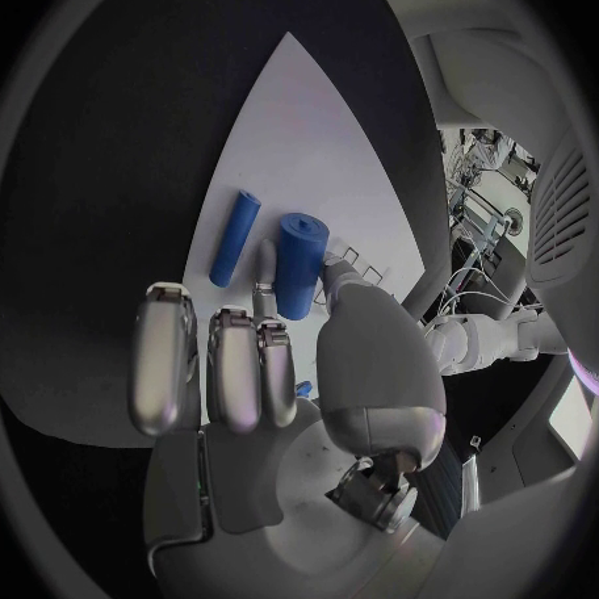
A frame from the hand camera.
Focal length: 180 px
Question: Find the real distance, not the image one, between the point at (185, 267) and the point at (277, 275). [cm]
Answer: 6.5 cm

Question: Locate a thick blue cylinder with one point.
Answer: (298, 263)

